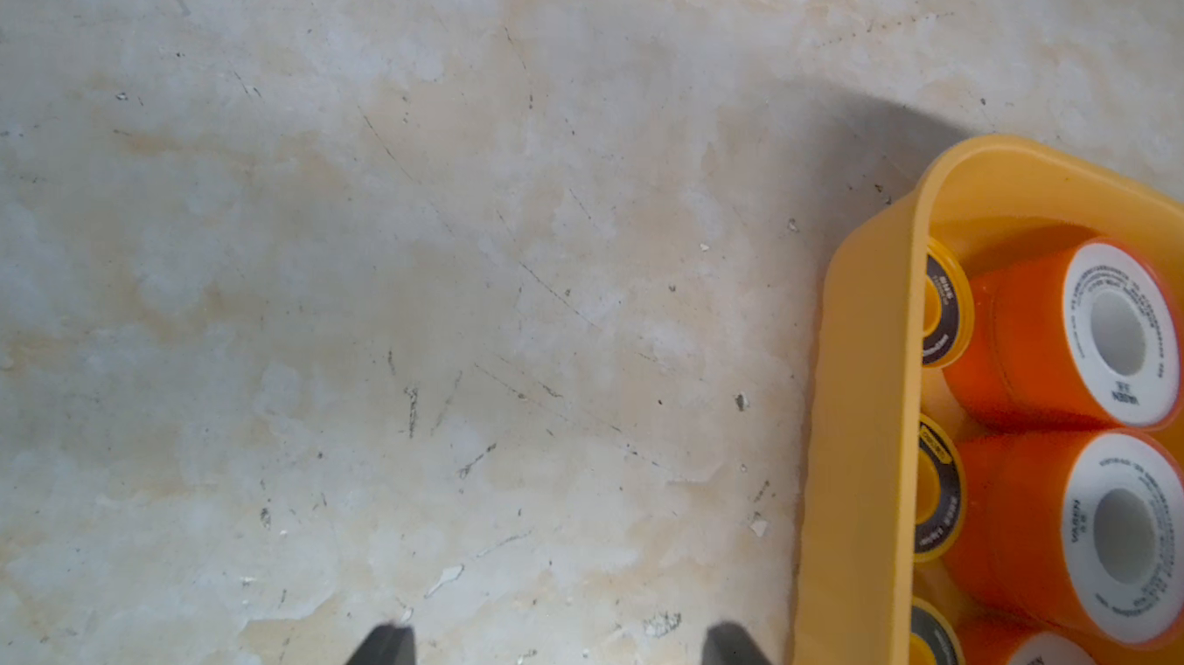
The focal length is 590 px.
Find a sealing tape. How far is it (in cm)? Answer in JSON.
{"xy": [1076, 352], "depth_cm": 21.7}
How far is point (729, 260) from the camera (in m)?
0.25
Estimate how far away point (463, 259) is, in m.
0.22
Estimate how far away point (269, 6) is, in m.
0.22
